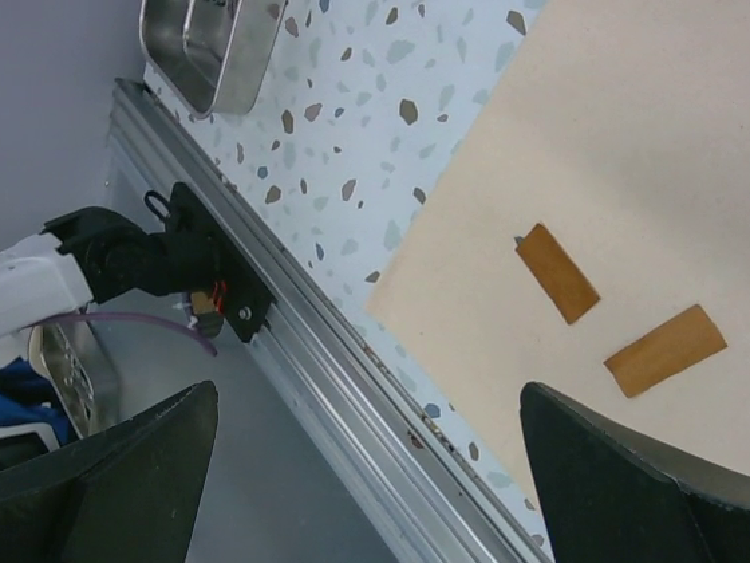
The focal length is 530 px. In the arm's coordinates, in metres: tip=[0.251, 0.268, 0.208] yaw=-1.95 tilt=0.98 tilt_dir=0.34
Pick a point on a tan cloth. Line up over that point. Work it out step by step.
Tan cloth: at (632, 133)
Going straight down, the gripper lands at: (619, 313)
Offset right in the picture ≈ 0.000 m
Offset up in the picture ≈ 0.092 m
Picture right, in the arm's axes = (cos(yaw), sin(yaw)) = (cos(-1.95), sin(-1.95)) = (-0.370, -0.929)
Picture up, in the arm's axes = (-sin(yaw), cos(yaw)) = (0.929, -0.370)
Move = offset right × picture right + offset up × picture up = 0.000 × (-0.370, -0.929) + 0.092 × (0.929, -0.370) = (0.085, -0.034) m
New position = tip + move = (0.251, 0.268) + (0.085, -0.034) = (0.336, 0.234) m
Length of the move = √(0.085² + (-0.034)²) = 0.092 m
Already lined up (within 0.02 m)? 0.092 ≥ 0.02, so no
